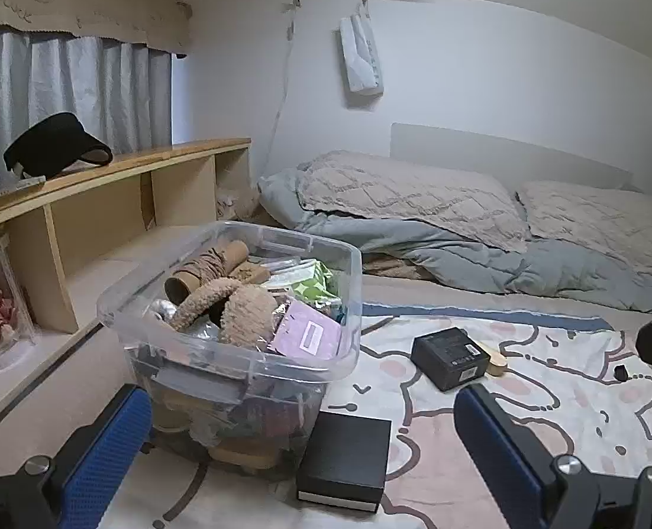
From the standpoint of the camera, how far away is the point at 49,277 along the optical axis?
50.0 centimetres

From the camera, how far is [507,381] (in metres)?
0.555

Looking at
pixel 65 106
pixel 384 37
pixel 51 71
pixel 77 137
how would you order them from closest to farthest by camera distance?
pixel 77 137 < pixel 51 71 < pixel 65 106 < pixel 384 37

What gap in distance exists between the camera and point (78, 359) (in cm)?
51.7

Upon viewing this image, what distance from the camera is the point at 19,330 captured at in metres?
0.466

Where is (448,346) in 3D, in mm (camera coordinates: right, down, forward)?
(208, 134, 575)

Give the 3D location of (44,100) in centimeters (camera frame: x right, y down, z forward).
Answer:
(-72.1, -44.8, 66.6)

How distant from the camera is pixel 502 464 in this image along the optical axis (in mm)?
77

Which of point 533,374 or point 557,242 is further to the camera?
point 557,242

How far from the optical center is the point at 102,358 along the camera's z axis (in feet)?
1.739

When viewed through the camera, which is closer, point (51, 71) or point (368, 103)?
point (51, 71)

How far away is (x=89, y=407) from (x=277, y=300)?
325mm

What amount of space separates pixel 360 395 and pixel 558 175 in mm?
1295

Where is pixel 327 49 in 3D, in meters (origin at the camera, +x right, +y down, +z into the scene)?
(0.020, -0.826, 1.224)

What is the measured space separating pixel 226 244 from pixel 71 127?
0.389 meters

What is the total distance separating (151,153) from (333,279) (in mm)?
554

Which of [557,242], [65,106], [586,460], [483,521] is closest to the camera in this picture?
[483,521]

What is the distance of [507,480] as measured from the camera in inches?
2.86

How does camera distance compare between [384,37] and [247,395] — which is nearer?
[247,395]

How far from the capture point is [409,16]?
1.126 meters

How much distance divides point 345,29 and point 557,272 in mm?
1059

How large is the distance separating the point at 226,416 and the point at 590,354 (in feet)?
2.336

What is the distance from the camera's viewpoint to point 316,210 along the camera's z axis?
1012 mm
